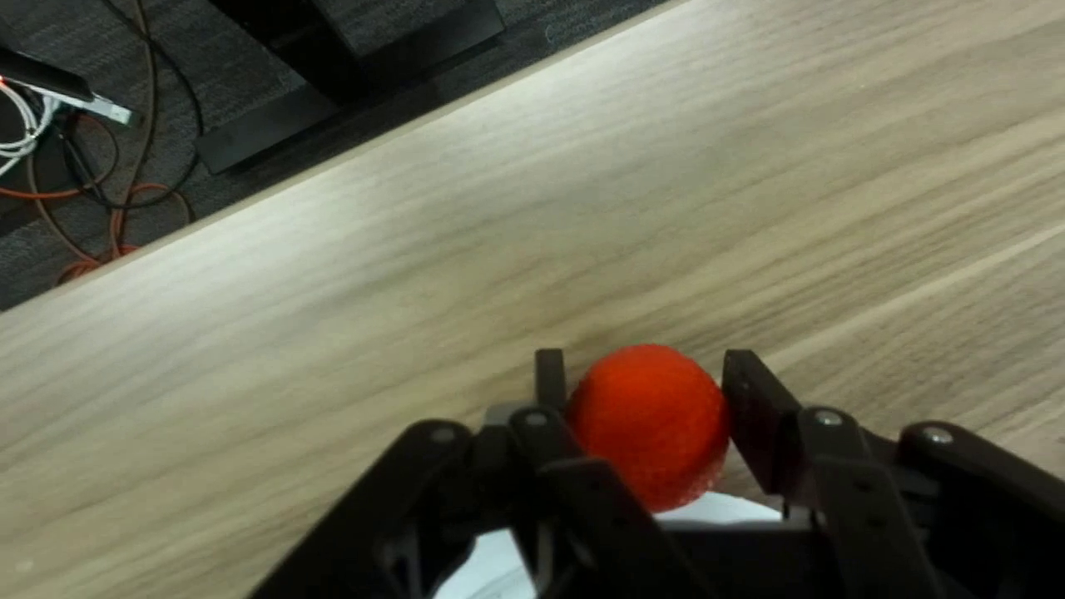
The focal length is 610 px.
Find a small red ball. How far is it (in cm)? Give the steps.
Location: (649, 425)
Edge pixels: (595, 364), (717, 479)
Apparent size = √((717 - 595)² + (479 - 364)²) = 168 px
Physical size ≈ 4.4 cm
Depth = focal length · physical size / apparent size = 610 · 4.4 / 168 = 16.0 cm
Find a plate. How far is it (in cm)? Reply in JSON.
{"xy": [491, 571], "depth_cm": 20.0}
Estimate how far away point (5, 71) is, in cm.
35.5
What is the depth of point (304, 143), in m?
1.21
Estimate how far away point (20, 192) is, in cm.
117.2
